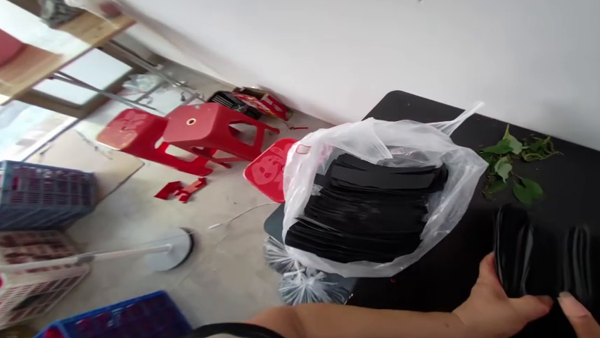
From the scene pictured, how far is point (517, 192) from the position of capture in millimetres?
358

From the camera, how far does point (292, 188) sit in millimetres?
481

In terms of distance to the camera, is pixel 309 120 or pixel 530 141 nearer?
pixel 530 141

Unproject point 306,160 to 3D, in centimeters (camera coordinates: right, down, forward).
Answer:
(1.5, -2.3, 45.2)

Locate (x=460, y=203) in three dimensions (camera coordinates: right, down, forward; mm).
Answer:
(290, 88, 354)

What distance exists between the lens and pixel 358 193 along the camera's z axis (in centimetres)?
46.4

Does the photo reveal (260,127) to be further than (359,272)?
Yes

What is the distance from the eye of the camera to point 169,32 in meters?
1.364

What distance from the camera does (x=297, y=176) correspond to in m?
0.470

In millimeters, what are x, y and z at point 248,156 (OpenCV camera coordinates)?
(-285, -102, 1454)

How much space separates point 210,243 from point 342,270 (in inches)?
54.74

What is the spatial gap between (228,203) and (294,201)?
1.293 metres

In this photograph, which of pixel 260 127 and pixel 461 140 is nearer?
pixel 461 140

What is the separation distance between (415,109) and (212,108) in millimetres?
1049

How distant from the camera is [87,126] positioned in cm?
263.7

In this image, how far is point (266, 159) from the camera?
104.2 centimetres

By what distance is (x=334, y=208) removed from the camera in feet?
1.514

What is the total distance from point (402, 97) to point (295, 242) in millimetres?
523

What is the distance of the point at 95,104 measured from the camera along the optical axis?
7.777 feet

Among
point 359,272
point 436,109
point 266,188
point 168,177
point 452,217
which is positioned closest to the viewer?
point 452,217

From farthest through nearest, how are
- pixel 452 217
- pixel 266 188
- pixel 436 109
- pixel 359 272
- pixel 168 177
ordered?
pixel 168 177 > pixel 266 188 > pixel 436 109 > pixel 359 272 > pixel 452 217

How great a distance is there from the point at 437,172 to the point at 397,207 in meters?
0.134

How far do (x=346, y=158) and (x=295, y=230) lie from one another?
0.246 m
